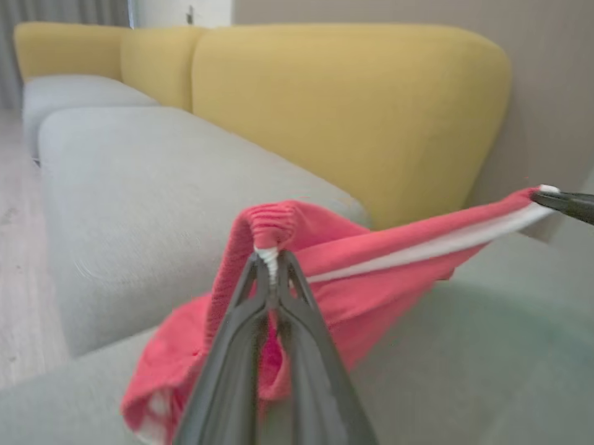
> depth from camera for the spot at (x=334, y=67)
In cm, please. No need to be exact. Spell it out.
seventy-three centimetres
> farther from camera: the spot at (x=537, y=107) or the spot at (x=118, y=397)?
the spot at (x=537, y=107)
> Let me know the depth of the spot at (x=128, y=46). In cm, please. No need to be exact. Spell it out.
one hundred eighty-seven centimetres
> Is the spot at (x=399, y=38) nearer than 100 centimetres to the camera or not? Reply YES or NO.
YES
